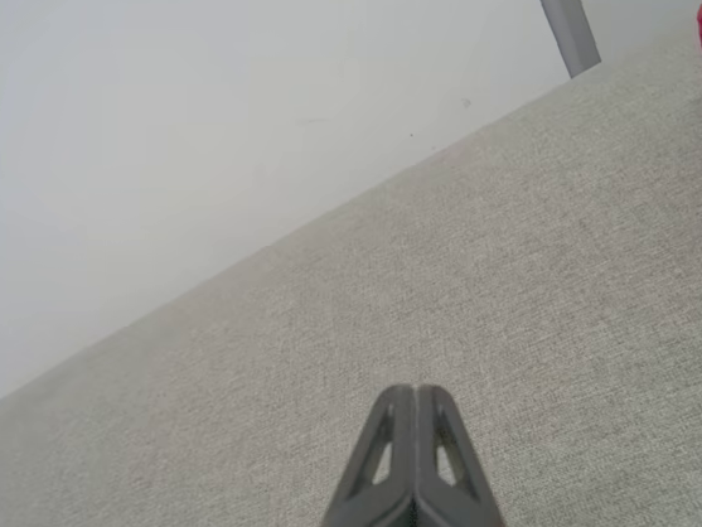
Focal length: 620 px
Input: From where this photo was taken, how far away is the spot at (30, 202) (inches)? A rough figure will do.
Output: Depth: 26 inches.
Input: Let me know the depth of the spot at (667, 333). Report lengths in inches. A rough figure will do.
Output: Looks like 8 inches.
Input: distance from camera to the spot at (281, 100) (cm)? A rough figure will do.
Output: Roughly 63 centimeters.
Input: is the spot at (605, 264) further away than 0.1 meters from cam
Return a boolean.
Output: true
